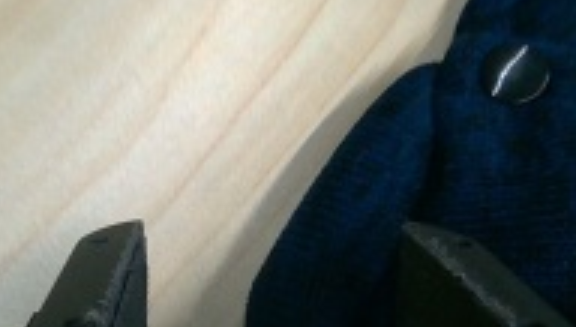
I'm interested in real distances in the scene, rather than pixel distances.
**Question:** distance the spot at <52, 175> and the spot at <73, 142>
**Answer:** 0.8 cm

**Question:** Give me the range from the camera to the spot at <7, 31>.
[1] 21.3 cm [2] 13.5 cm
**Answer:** [2]

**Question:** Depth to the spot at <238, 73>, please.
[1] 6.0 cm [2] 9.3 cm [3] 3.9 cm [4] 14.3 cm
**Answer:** [4]

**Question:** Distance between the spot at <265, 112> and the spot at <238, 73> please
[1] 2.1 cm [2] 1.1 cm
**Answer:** [2]

